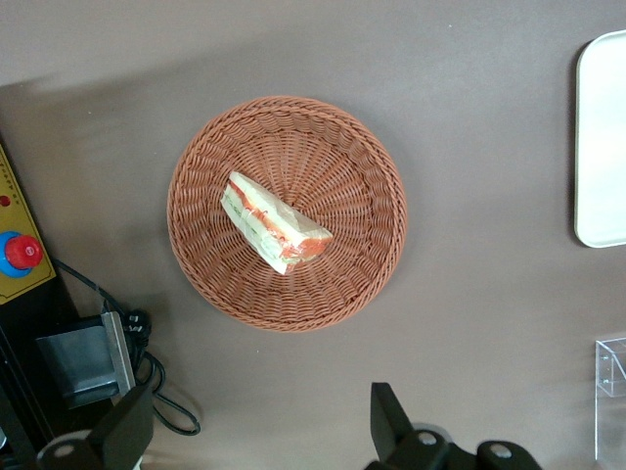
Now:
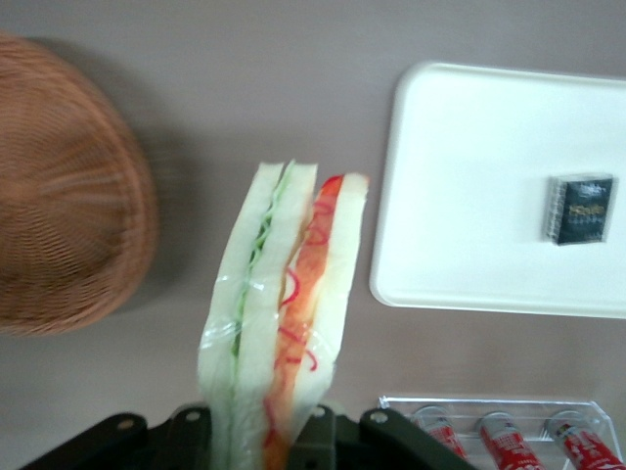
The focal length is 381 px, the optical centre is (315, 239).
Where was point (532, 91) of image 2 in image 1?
out of view
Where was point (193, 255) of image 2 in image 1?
[417, 240]
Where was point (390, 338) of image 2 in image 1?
[596, 280]
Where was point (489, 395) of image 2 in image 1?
out of view
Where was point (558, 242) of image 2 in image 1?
out of view
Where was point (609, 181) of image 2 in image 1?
out of view
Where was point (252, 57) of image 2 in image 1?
[451, 68]
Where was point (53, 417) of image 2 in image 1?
[306, 412]
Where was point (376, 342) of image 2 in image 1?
[583, 286]
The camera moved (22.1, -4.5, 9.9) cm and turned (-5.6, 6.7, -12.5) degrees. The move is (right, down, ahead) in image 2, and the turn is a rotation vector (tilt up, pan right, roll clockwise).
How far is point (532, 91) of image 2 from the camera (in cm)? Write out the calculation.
Match in image 1: out of view, so can't triangulate
Estimated depth ≈ 37.7 cm
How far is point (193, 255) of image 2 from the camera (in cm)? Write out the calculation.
Match in image 1: (417, 240)
Lens distortion: small
Corrected for the turn = (417, 240) rotated by (5.6, -6.7, 12.5) degrees = (372, 220)
Parallax in x = 372 - 193 = 179 px
Pixels from centre = 372 - 315 = 57 px
Depth = (focal length · move right - pixels from centre · move ahead) / parallax = (381 · 22.1 - 57 · 9.9) / 179 = (8420.1 - 564.3) / 179 = 7855.8 / 179 = 43.9 cm
